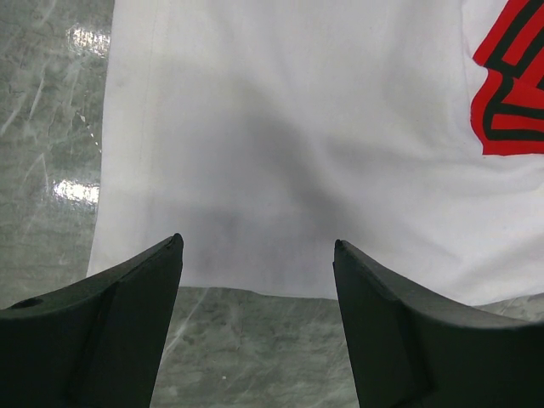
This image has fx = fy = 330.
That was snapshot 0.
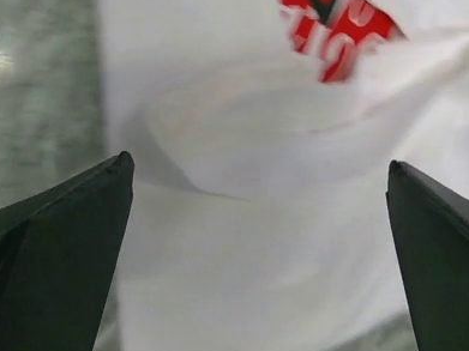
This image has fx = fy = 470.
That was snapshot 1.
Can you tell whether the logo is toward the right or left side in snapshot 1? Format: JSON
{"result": "right"}
